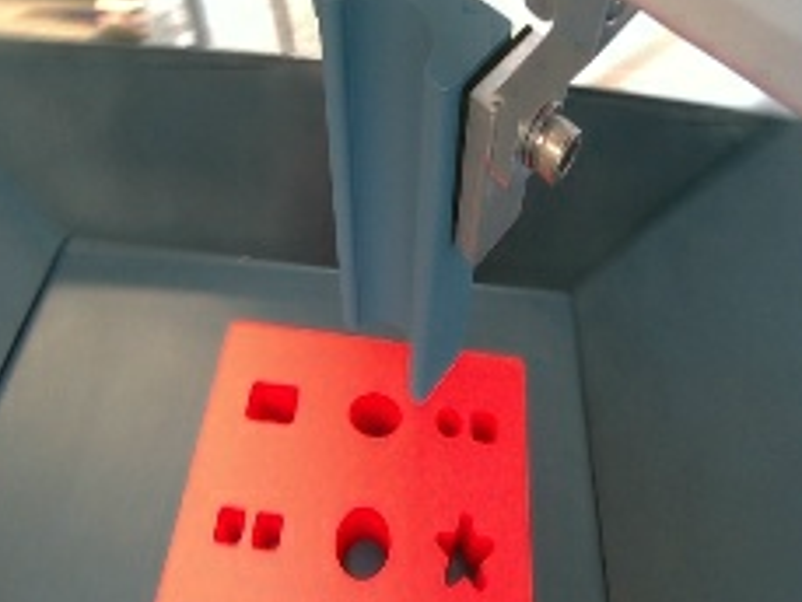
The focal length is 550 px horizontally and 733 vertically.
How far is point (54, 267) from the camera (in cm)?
51.1
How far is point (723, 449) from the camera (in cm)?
35.7
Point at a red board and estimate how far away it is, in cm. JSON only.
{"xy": [341, 544], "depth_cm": 36.5}
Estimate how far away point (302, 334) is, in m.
0.423
